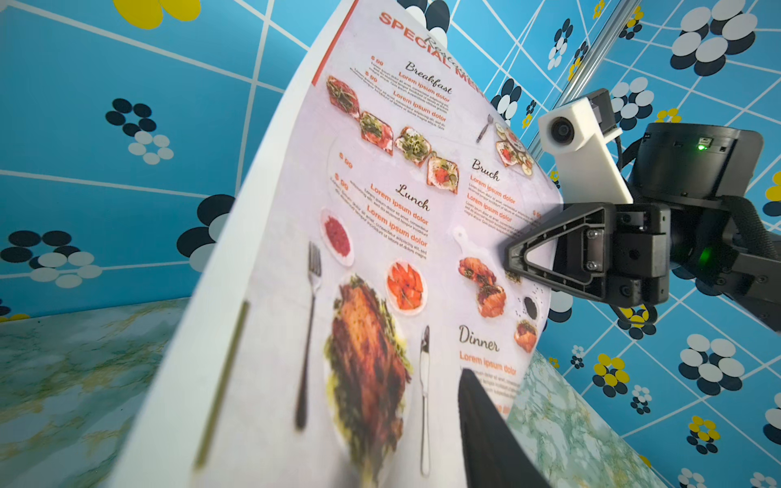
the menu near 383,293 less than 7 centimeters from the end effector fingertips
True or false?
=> True
